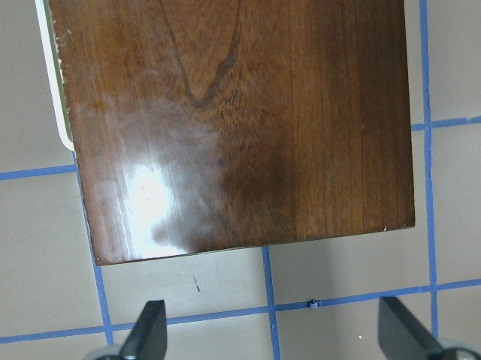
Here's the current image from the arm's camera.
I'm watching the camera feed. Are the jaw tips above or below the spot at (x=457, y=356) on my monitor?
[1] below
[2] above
2

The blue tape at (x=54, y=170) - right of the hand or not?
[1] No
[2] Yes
1

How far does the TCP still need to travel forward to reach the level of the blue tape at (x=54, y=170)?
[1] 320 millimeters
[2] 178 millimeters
1

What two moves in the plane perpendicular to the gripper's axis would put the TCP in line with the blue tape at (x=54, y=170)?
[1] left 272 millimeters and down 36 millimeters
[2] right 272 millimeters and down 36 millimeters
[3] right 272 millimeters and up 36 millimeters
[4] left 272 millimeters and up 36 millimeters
4

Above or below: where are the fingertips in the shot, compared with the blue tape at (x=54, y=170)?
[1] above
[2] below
2

